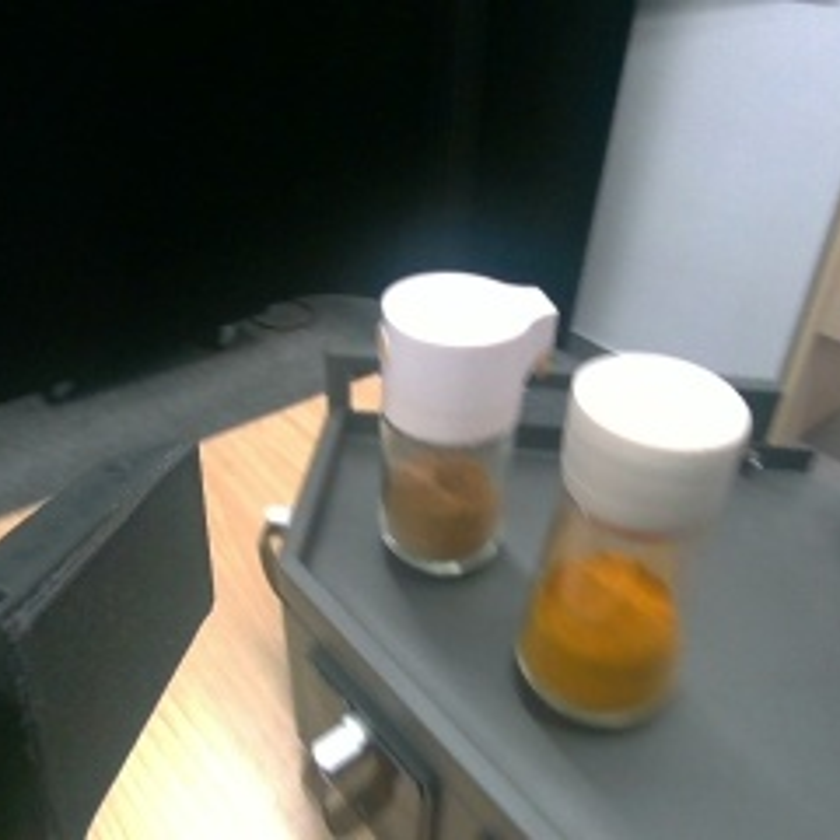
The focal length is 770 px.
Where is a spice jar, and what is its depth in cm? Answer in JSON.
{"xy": [656, 428], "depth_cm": 23.1}
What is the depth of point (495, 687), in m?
0.299
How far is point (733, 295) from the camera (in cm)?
161.9
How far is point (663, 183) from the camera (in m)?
1.640
